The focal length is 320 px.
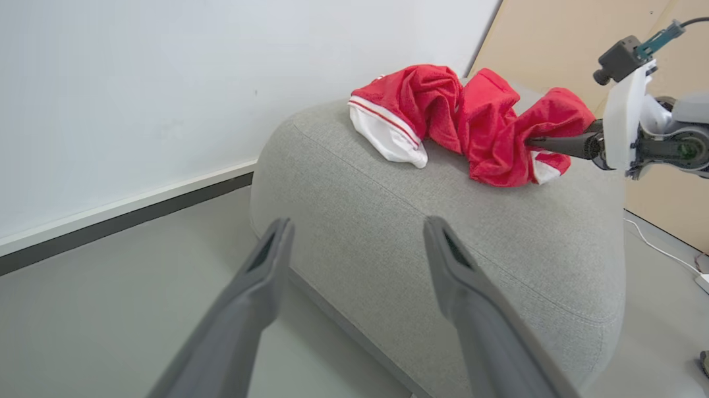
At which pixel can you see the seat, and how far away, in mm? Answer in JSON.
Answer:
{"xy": [518, 244], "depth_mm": 382}

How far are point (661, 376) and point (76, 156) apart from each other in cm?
129.5

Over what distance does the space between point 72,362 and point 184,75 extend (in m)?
0.490

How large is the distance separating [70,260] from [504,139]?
74.5 centimetres

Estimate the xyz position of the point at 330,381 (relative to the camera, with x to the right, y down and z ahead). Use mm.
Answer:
(-39, 305, 525)

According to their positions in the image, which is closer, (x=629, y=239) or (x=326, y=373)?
(x=326, y=373)

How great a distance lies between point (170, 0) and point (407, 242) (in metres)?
0.515

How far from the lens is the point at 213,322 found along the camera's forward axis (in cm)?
6.9

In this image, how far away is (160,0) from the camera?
475mm

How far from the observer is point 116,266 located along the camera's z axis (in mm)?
572

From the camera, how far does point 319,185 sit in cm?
45.7

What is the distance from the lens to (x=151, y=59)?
1.682 ft

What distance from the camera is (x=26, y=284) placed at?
0.497 metres

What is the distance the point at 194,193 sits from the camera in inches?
28.98

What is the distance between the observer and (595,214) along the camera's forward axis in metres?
0.453

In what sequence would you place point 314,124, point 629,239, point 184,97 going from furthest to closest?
point 629,239 → point 184,97 → point 314,124

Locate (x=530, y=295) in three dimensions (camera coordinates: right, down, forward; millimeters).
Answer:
(197, 108, 356)

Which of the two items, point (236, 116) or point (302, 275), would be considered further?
point (236, 116)
